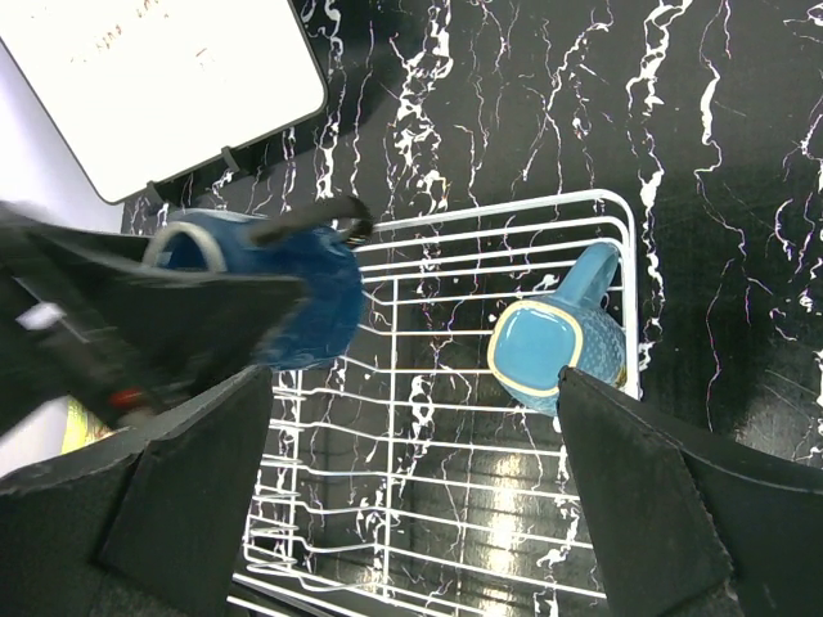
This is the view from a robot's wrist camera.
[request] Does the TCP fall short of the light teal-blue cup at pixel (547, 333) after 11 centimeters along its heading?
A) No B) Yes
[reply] A) No
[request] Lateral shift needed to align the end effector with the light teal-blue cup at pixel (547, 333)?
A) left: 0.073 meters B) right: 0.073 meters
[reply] B) right: 0.073 meters
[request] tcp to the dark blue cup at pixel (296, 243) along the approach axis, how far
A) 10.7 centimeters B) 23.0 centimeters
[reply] A) 10.7 centimeters
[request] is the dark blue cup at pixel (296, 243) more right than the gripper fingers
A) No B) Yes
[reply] A) No
